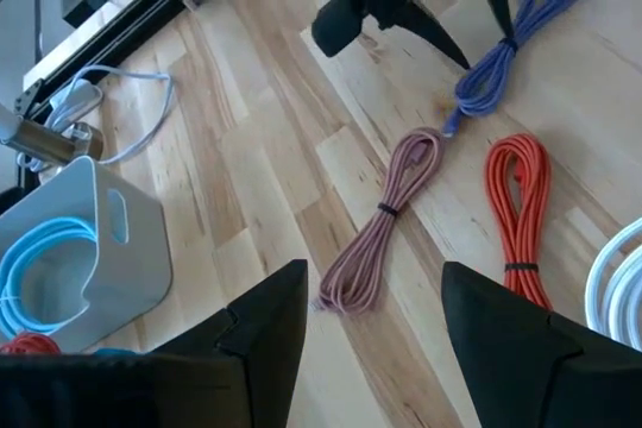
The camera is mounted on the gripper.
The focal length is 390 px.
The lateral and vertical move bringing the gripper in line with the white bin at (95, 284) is 206 millimeters to the left and 95 millimeters down.
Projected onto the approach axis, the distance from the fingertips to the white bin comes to 163 millimeters.
